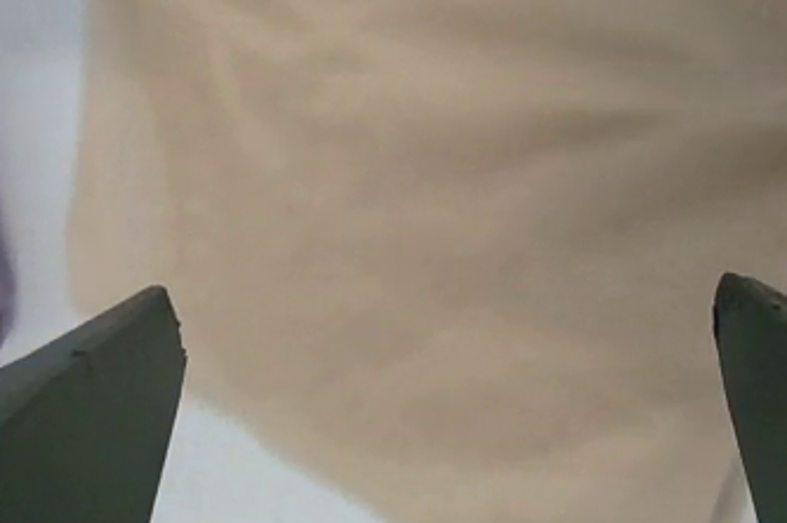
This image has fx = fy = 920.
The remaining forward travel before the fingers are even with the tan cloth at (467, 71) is 13.1 cm.
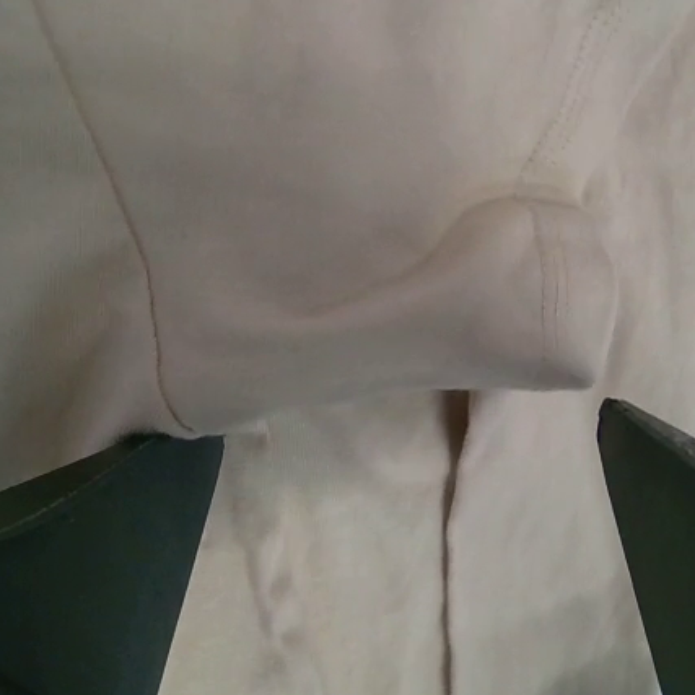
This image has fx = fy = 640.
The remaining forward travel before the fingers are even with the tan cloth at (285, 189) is 3.3 cm.
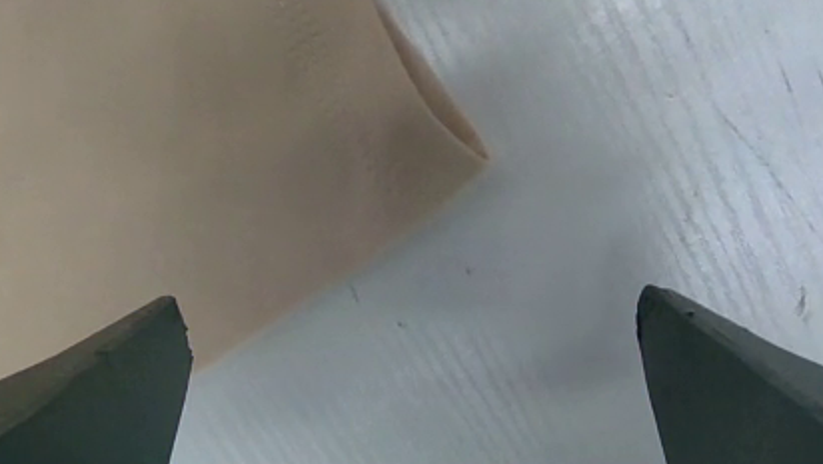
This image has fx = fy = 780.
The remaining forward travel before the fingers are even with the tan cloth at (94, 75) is 5.6 cm.
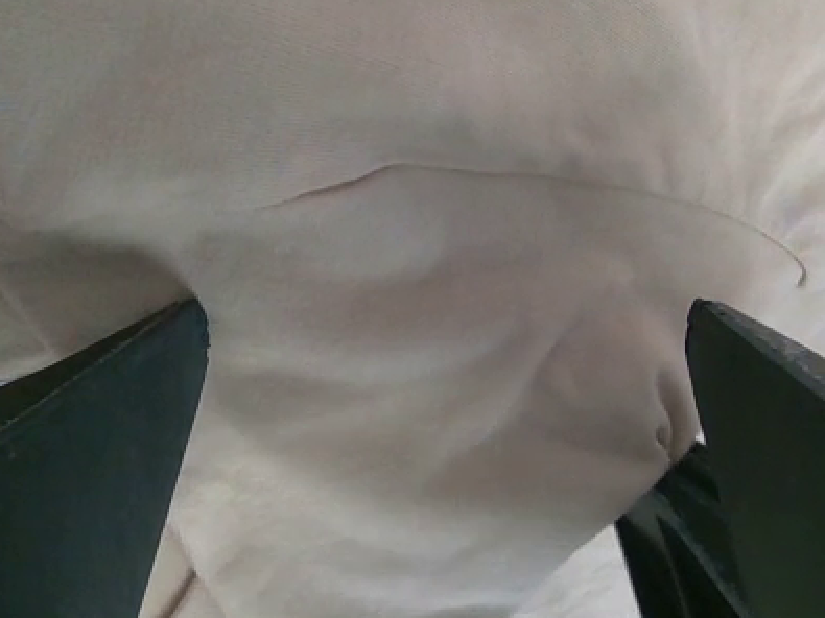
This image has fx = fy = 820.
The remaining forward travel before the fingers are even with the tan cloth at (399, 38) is 3.3 cm.
